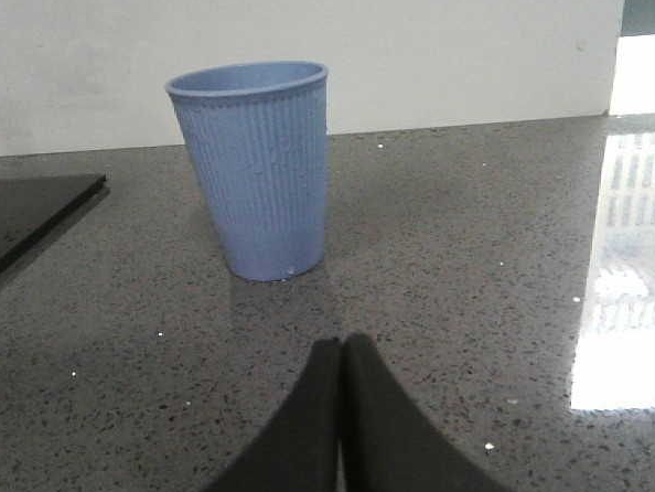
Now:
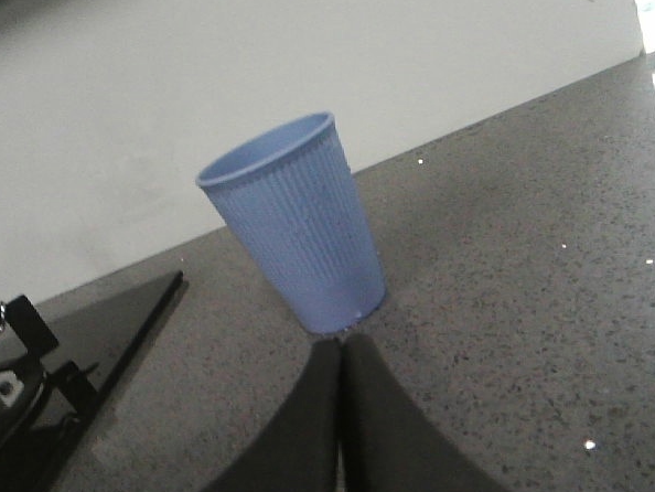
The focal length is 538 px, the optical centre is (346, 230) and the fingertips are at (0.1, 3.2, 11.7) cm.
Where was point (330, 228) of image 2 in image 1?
[292, 179]
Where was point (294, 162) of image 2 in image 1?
[279, 102]
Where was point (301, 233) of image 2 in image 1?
[262, 174]
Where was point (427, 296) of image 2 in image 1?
[362, 272]
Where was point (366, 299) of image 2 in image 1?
[302, 259]
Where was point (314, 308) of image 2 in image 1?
[249, 252]
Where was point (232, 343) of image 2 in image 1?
[147, 263]
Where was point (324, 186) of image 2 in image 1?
[300, 137]
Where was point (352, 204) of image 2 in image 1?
[319, 163]
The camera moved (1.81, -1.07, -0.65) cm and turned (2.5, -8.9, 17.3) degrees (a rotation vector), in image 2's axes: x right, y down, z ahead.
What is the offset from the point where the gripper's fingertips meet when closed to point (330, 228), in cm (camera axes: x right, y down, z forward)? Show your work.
Same point in image 1: (292, 179)
Lens distortion: small
Corrected for the turn = (292, 179) rotated by (-2.5, 8.9, -17.3) degrees = (365, 208)
Shift in x = 365 - 330 = 35 px
Pixels from centre = 365 - 346 = 19 px
Depth = (focal length · move right - pixels from centre · move ahead) / shift = (538 · 1.81 - 19 · (-0.65)) / 35 = (973.78 - (-12.35)) / 35 = 986.13 / 35 = 28.2 cm
Right of the camera = (x - centre x) · depth / focal length = (330 - 346) · 28.2 / 538 = -0.8 cm
Down from the camera = (y - centre y) · depth / focal length = (228 - 230) · 28.2 / 538 = -0.1 cm
Offset = (right, down, depth) - fingertips = (-0.8, -0.1, 28.2) - (0.1, 3.2, 11.7) = (-0.9, -3.3, 16.5) cm
If I closed now, would that point be between the fingertips? no
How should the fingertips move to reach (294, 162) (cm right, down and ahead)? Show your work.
Same point in image 1: (279, 102)
Lens distortion: small
Corrected for the turn = (279, 102) rotated by (-2.5, 8.9, -17.3) degrees = (331, 140)
Shift in x = 331 - 294 = 37 px
Pixels from centre = 331 - 346 = -15 px
Depth = (focal length · move right - pixels from centre · move ahead) / shift = (538 · 1.81 - (-15) · (-0.65)) / 37 = (973.78 - 9.75) / 37 = 964.03 / 37 = 26.1 cm
Right of the camera = (x - centre x) · depth / focal length = (294 - 346) · 26.1 / 538 = -2.5 cm
Down from the camera = (y - centre y) · depth / focal length = (162 - 230) · 26.1 / 538 = -3.3 cm
Offset = (right, down, depth) - fingertips = (-2.5, -3.3, 26.1) - (0.1, 3.2, 11.7) = (-2.6, -6.5, 14.4) cm
If I closed now, would that point be between the fingertips? no
